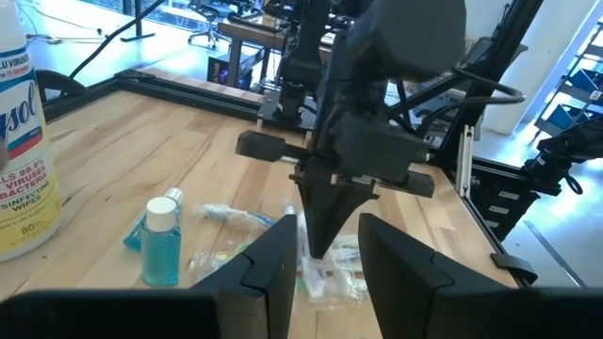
The small blue bottle at (161, 239): lateral and vertical shift needed to align the TCP?
A: right by 13.1 cm and down by 8.6 cm
B: left by 13.1 cm and down by 8.6 cm
C: right by 13.1 cm and up by 8.6 cm
D: left by 13.1 cm and up by 8.6 cm
B
how far till the fingertips are even with the small blue bottle at (161, 239)
A: 7.7 cm
B: 20.6 cm
C: 12.6 cm
C
